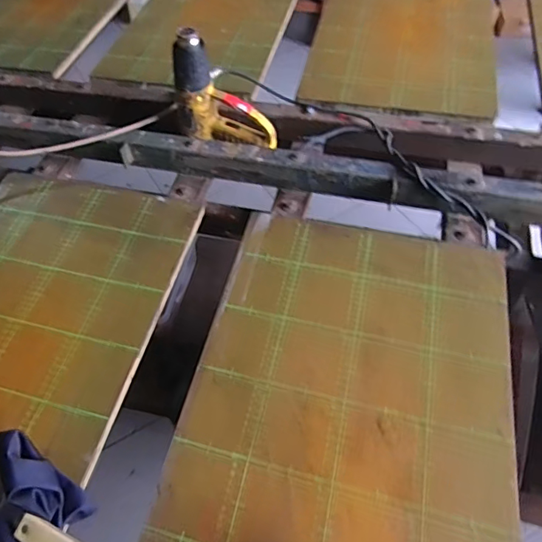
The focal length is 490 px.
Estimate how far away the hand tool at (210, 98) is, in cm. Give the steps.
Edge pixels: (178, 30), (275, 149)
Physical size across the line of sight: about 26.6 cm
Size in pixels = sqrt((275 - 178)^2 + (149 - 30)^2) = 154 px
Depth = focal length * physical size / size in pixels = 490 * 26.6 / 154 = 84.6 cm
